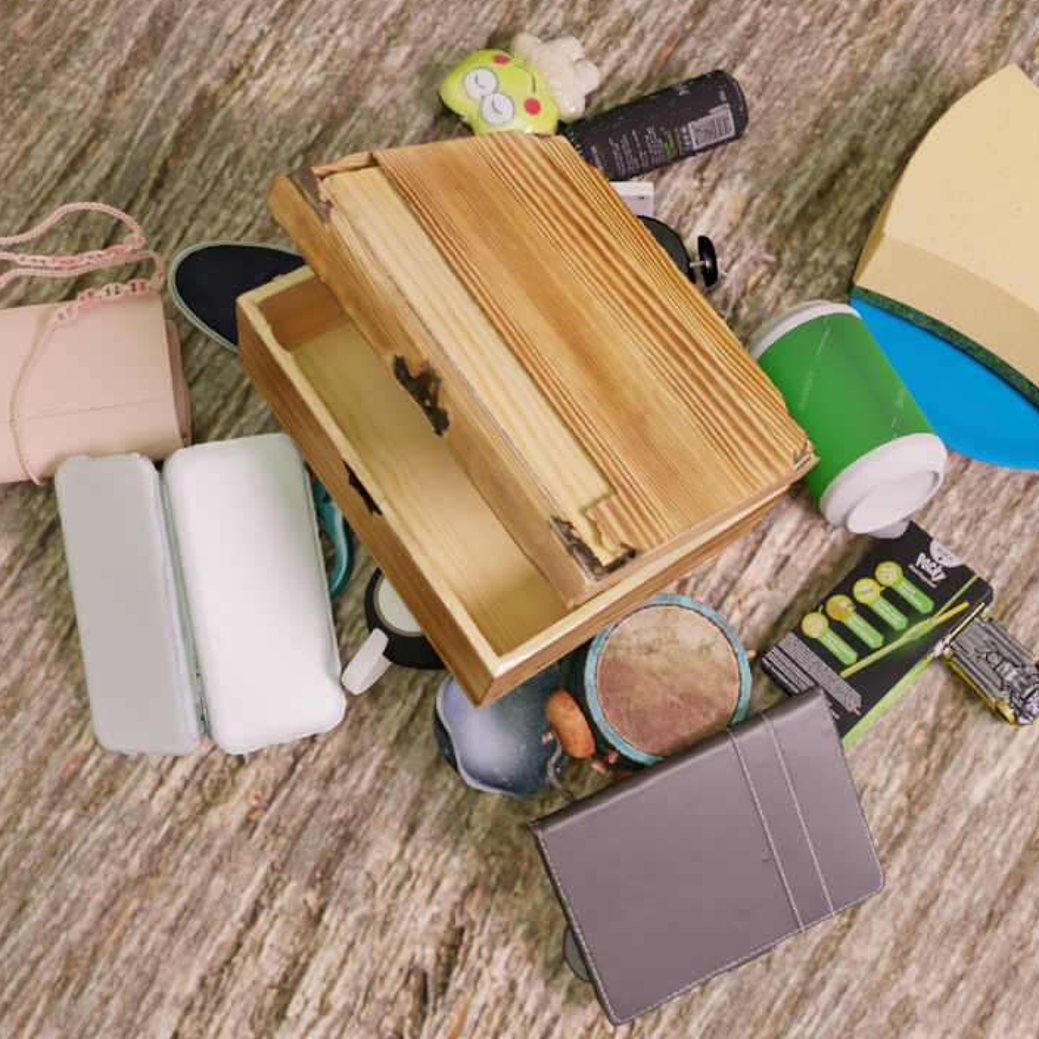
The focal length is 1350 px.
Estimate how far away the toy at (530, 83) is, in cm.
99.5
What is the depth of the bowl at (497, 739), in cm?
90.6
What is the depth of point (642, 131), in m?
0.96
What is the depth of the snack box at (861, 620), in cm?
93.4
